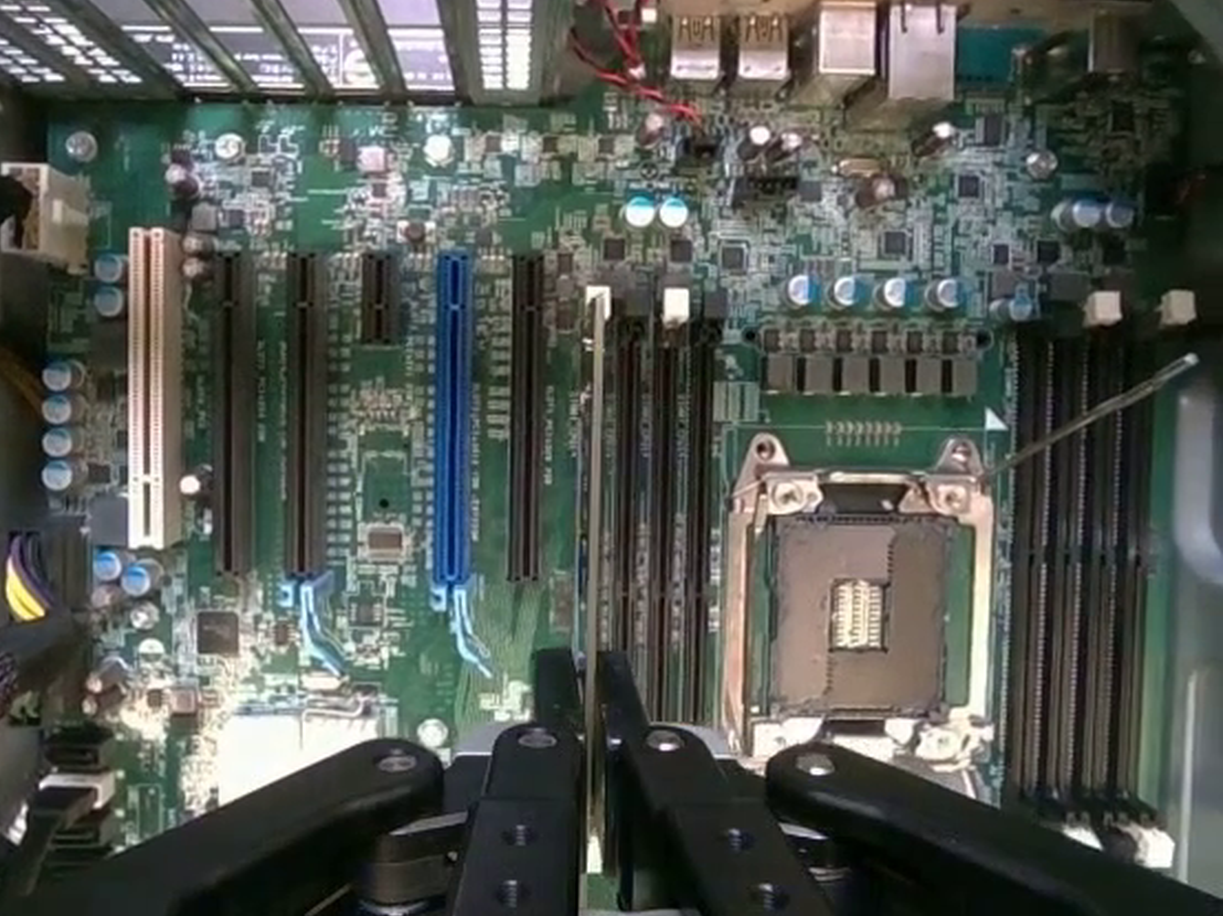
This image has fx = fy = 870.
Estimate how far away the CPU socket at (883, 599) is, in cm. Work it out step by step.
True size ≈ 7.7 cm
Endpoints: (723, 596), (990, 602)
Size in the image = √((990 - 723)² + (602 - 596)²) = 267 px
Depth = focal length × true size / size in the image = 870 × 7.7 / 267 = 25.1 cm
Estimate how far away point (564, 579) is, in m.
0.25
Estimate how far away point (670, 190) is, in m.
0.24
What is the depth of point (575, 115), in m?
0.24
